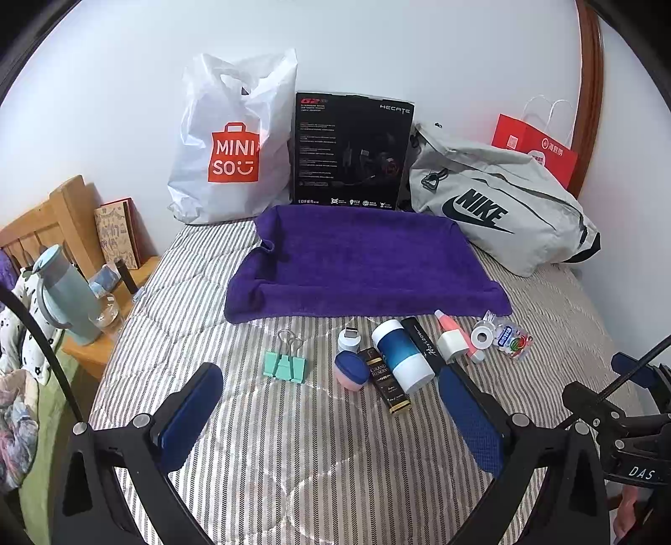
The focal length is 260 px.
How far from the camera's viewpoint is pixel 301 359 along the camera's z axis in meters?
0.255

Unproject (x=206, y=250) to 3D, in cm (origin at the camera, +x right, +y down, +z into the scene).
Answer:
(-21.1, -6.8, 39.4)

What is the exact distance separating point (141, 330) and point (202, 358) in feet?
0.366

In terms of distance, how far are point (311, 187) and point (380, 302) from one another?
0.952ft

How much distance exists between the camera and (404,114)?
1.202 feet

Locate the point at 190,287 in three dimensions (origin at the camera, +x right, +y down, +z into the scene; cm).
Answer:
(-20.4, -0.5, 33.3)

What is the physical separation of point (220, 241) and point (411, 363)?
36.1 centimetres

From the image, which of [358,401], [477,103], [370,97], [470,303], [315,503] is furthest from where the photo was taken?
[477,103]

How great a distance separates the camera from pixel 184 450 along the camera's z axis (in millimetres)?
64

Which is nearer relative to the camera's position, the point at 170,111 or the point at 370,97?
the point at 370,97

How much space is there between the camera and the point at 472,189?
1.287ft

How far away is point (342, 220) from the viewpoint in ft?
1.442

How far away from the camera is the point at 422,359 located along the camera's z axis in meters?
0.237

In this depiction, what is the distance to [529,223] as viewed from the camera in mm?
335

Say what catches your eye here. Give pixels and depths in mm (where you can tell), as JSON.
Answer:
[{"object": "blue-and-pink case", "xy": [350, 369], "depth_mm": 226}, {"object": "white Miniso bag", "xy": [230, 142], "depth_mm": 334}, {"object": "purple towel", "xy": [360, 260], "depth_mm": 385}, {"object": "grey Nike bag", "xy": [498, 201], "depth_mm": 365}, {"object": "wooden nightstand", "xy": [90, 352]}, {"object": "white-and-blue cylinder", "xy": [400, 354], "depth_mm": 242}]

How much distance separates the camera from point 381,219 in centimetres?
44.2

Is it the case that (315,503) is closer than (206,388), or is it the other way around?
(206,388)

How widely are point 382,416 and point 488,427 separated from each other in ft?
0.585
